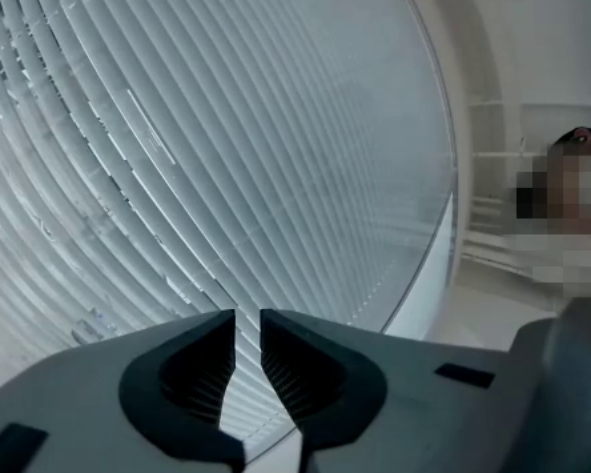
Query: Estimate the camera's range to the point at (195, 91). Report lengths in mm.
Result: 163mm
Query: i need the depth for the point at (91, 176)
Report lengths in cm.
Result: 11.9cm
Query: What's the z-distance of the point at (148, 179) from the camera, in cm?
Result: 15.7cm
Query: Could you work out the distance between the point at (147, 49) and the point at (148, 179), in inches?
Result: 5.6in
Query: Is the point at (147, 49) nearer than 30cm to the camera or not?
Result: yes
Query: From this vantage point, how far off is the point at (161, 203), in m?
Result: 0.171m
